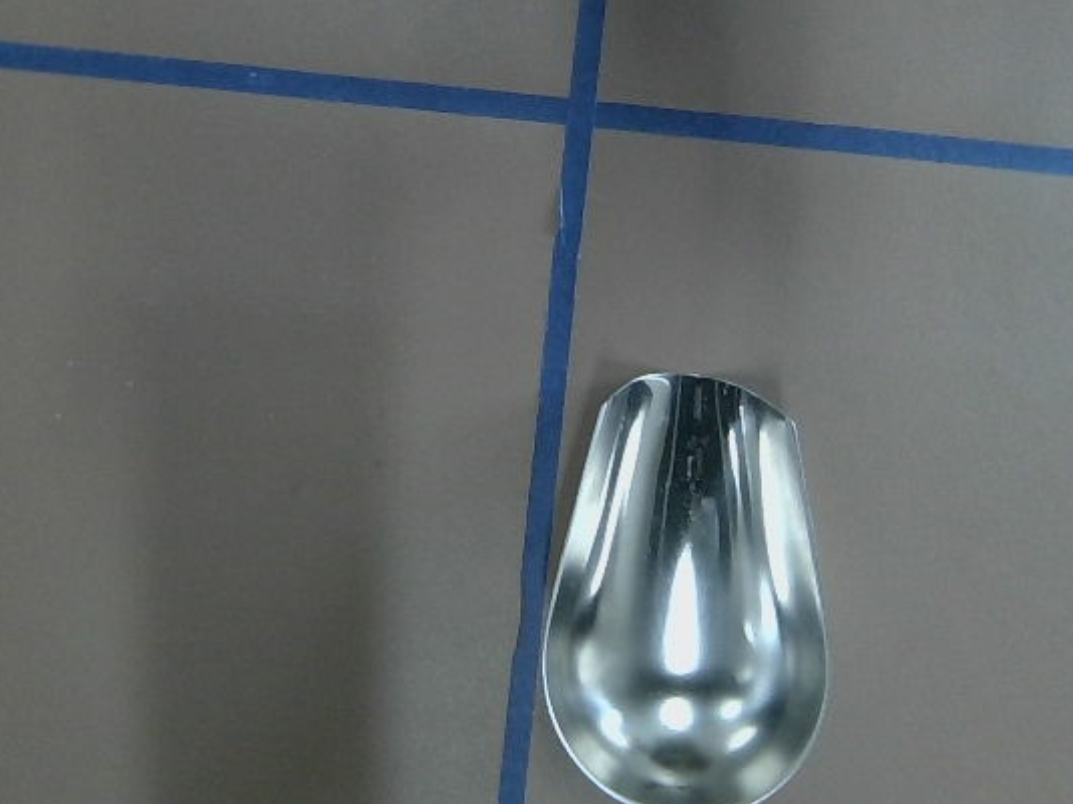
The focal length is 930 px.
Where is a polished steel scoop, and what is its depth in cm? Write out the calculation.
Pixel: (688, 614)
Edges: (549, 603), (822, 603)
Size in pixels = 822 - 549 = 273 px
Physical size ≈ 9.9 cm
Distance = focal length × physical size / size in pixels = 930 × 9.9 / 273 = 33.7 cm
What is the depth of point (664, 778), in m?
0.333
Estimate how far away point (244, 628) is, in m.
0.349
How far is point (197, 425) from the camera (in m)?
0.347
